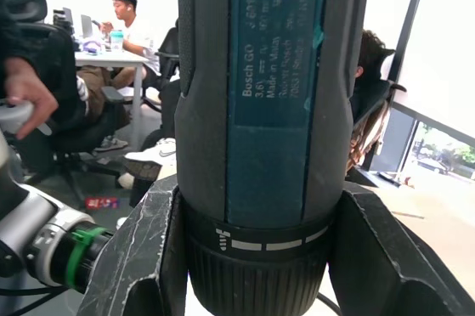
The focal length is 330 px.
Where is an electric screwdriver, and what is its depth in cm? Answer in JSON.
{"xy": [271, 27], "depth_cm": 5.7}
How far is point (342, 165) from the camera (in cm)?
7.1
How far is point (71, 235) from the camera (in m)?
0.269
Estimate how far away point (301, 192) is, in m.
0.065
